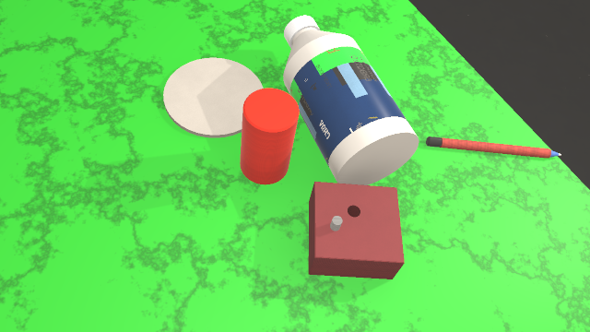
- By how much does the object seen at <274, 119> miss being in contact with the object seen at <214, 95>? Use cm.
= 1.7
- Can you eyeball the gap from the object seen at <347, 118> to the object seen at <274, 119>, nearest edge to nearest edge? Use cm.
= 1.7
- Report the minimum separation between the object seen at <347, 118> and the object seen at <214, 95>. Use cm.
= 2.2
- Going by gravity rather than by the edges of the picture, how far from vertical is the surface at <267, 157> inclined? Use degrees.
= 0
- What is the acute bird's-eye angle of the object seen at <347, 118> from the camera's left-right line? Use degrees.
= 66
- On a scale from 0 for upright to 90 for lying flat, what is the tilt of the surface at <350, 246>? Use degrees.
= 90
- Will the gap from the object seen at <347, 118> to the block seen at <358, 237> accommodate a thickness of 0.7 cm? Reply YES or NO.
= NO
